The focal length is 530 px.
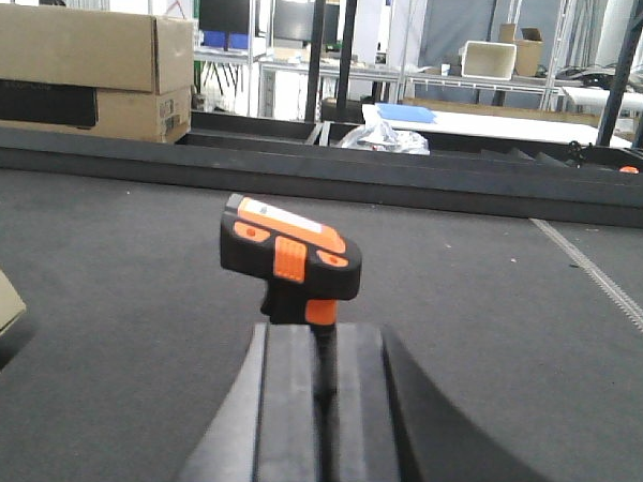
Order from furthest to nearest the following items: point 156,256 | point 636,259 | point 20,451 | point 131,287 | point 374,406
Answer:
point 636,259
point 156,256
point 131,287
point 20,451
point 374,406

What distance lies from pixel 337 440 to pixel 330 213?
830 millimetres

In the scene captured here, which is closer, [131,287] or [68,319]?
[68,319]

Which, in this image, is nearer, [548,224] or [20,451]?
[20,451]

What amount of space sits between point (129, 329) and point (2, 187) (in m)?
0.52

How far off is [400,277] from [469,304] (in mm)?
97

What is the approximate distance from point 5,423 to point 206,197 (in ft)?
1.86

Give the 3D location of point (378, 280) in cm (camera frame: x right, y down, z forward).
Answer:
(7.5, 5.1, 68.9)

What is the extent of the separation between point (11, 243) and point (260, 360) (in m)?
0.72

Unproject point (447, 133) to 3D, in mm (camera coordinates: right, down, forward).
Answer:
(466, -396, 1939)

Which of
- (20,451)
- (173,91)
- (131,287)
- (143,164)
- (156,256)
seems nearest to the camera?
(20,451)

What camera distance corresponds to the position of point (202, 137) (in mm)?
1250

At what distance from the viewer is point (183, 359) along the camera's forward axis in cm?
50.6

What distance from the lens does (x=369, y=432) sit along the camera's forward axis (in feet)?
0.28

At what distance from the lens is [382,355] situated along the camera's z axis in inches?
4.02

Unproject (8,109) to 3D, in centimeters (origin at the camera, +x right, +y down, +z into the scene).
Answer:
(-58.0, -24.4, 98.2)

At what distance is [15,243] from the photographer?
2.326 feet

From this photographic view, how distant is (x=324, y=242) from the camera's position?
1.175 feet

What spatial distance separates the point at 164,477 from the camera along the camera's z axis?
14.99 inches

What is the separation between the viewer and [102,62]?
0.94 meters

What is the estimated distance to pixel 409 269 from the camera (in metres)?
0.73

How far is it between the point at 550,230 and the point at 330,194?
38.7cm

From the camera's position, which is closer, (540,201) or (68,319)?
(68,319)
